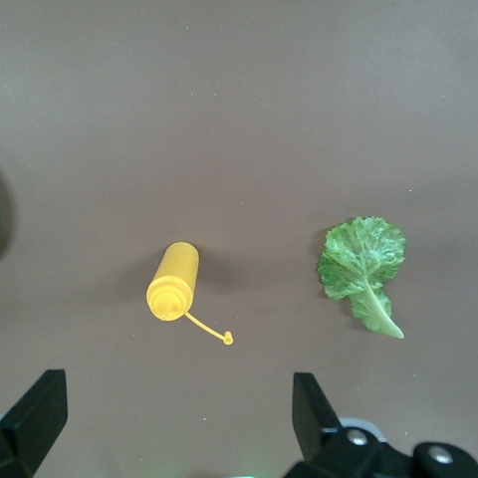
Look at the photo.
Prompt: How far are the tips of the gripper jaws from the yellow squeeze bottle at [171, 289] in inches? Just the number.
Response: 8.7

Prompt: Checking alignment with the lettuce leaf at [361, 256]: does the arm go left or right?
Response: right

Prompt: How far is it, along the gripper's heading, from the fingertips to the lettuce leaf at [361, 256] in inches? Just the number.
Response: 13.4

